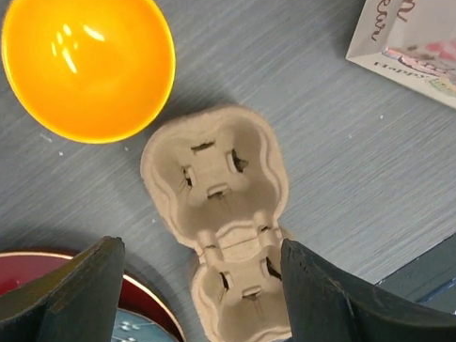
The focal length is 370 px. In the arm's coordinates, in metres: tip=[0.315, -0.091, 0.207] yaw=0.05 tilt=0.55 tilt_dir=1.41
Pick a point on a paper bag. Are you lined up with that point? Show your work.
Paper bag: pixel (432, 29)
Where the gripper would land: (177, 154)
Gap right in the picture: about 0.165 m
Gap up in the picture: about 0.092 m
Picture right, in the arm's axes = (cos(yaw), sin(yaw)) = (cos(0.05), sin(0.05)) = (0.999, 0.050)
Picture up, in the arm's axes = (-sin(yaw), cos(yaw)) = (-0.050, 0.999)
Move = gap right * picture right + gap up * picture up = 0.165 * (0.999, 0.050) + 0.092 * (-0.050, 0.999) = (0.160, 0.100) m
Goal = tip + move = (0.315, -0.091) + (0.160, 0.100) = (0.475, 0.009) m
Length of the move = sqrt(0.160^2 + 0.100^2) = 0.189 m
Lined up (within 0.02 m)? 0.189 >= 0.02, so no
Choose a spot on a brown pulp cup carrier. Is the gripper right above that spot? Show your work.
Brown pulp cup carrier: pixel (215, 179)
Where the gripper would land: (177, 154)
Gap right in the picture: about 0.033 m
Gap up in the picture: about -0.026 m
Picture right, in the arm's axes = (cos(yaw), sin(yaw)) = (cos(0.05), sin(0.05)) = (0.999, 0.050)
Picture up, in the arm's axes = (-sin(yaw), cos(yaw)) = (-0.050, 0.999)
Move = gap right * picture right + gap up * picture up = 0.033 * (0.999, 0.050) + (-0.026) * (-0.050, 0.999) = (0.034, -0.024) m
Goal = tip + move = (0.315, -0.091) + (0.034, -0.024) = (0.349, -0.115) m
Length of the move = sqrt(0.034^2 + (-0.024)^2) = 0.042 m
Lined up (within 0.02 m)? 0.042 >= 0.02, so no
